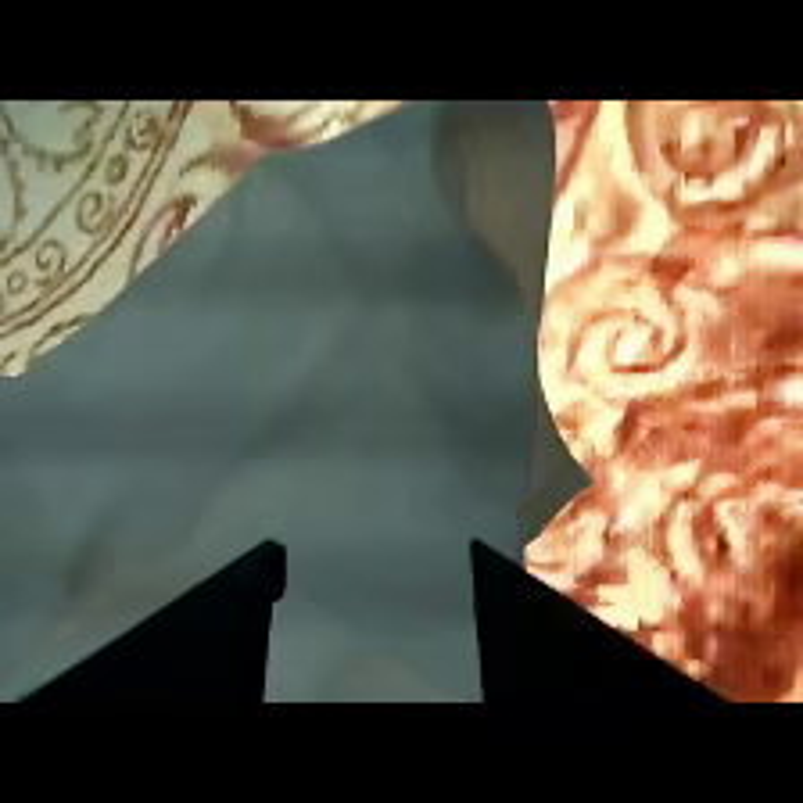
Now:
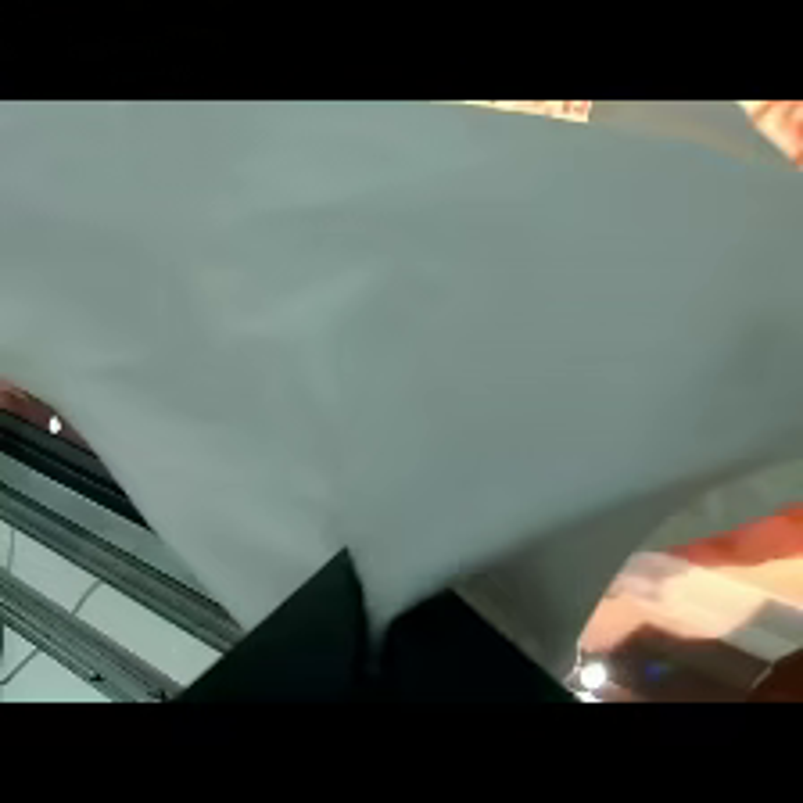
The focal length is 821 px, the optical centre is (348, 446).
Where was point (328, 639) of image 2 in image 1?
on the gripper
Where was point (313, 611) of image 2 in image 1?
on the gripper
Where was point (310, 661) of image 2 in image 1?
on the gripper
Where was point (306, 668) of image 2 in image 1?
on the gripper
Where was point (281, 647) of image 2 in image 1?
on the gripper
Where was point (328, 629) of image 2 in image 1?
on the gripper
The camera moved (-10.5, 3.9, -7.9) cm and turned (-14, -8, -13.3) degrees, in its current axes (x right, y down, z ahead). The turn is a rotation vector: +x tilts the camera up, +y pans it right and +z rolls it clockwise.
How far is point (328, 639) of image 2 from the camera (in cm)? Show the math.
In image 1: it moves with the camera, so can't triangulate
Depth by eye ≈ 12.0 cm
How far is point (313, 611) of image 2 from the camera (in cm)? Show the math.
In image 1: it moves with the camera, so can't triangulate
Depth by eye ≈ 13.0 cm
